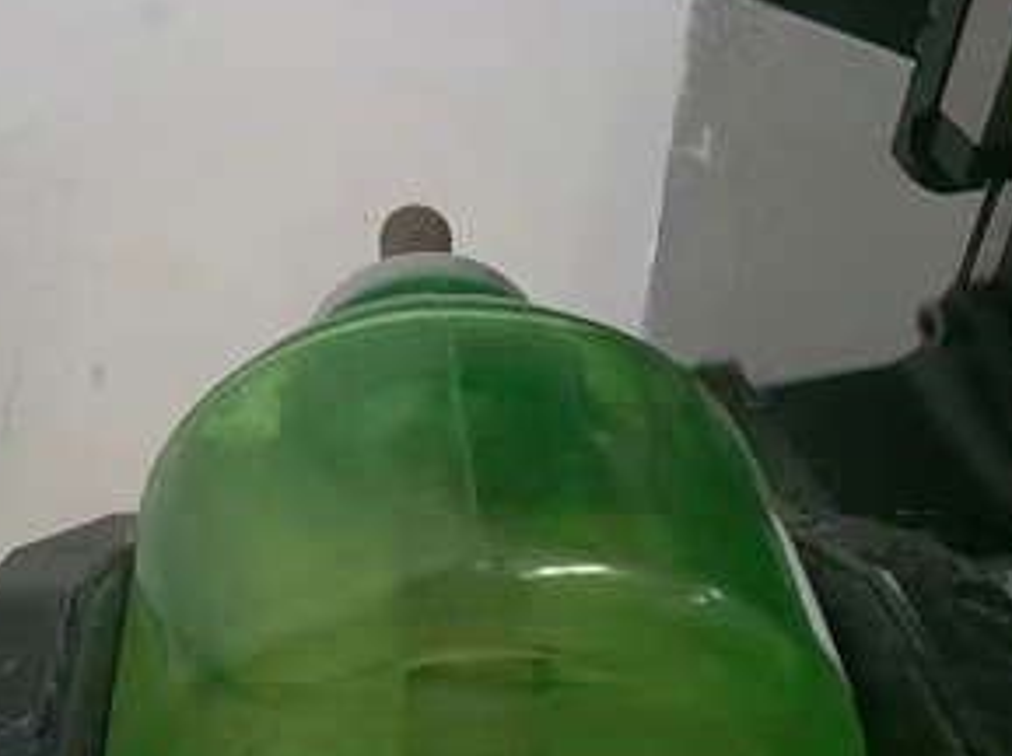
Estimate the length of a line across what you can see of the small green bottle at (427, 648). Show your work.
True size ≈ 4.0 cm
Endpoints: (131, 605), (851, 711)
Size in the image = √((851 − 131)² + (711 − 605)²) = 728 px
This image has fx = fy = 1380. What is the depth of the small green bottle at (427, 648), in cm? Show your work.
Distance from the camera = focal length × true size ÷ size in the image = 1380 × 4.0 ÷ 728 = 7.6 cm
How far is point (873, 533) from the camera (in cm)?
8.3
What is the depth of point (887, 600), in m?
0.075
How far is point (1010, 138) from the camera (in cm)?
12.7
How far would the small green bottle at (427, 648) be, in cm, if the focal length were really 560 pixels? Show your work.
Distance from the camera = focal length × true size ÷ size in the image = 560 × 4.0 ÷ 728 = 3.1 cm
